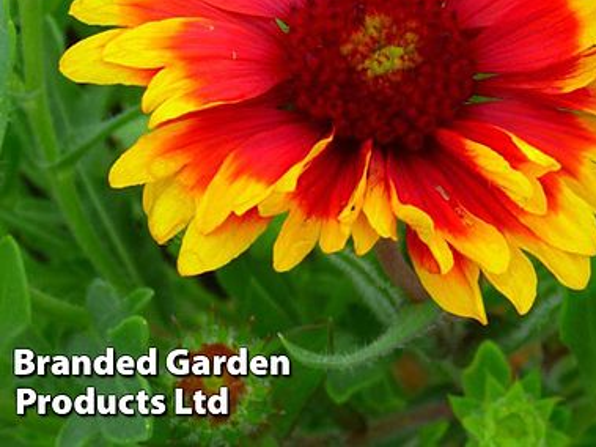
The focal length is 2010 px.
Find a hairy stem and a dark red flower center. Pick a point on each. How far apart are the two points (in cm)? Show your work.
Hairy stem: pixel (41, 96), depth ~ 27.4 cm
Dark red flower center: pixel (379, 57), depth ~ 25.2 cm
Gap in the image plane ~ 4.6 cm
Depth gap = 27.4 - 25.2 = 2.2 cm
Distance = sqrt(gap in the image plane**2 + depth gap**2) = sqrt(4.6**2 + 2.2**2) = 5.1 cm
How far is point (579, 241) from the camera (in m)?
0.233
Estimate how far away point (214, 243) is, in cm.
23.3
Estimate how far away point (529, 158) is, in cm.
22.7
